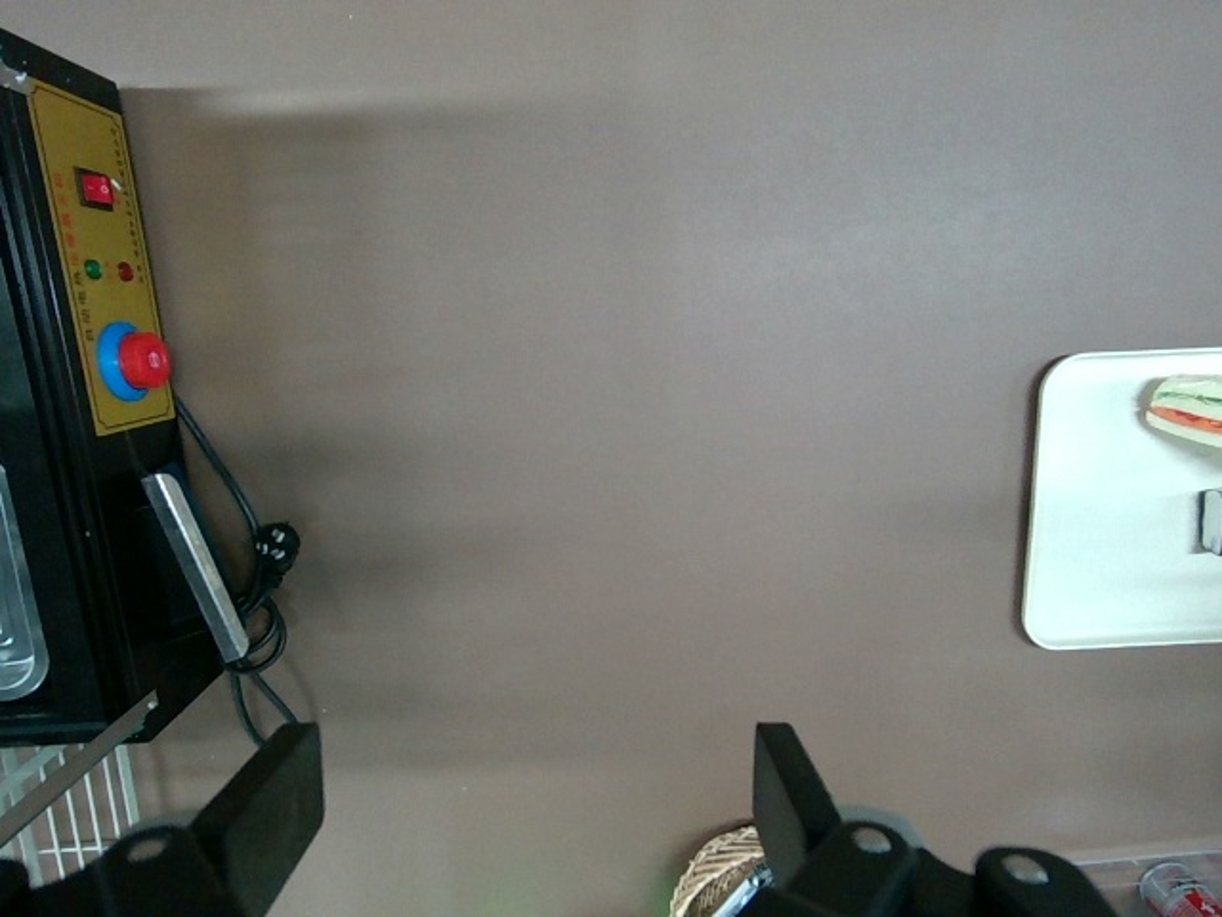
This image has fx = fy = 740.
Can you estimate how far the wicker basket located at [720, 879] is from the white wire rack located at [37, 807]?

About 0.510 meters, straight-line.

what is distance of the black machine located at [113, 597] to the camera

Close to 0.484 meters.

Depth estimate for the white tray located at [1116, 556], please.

Its depth is about 0.631 meters.

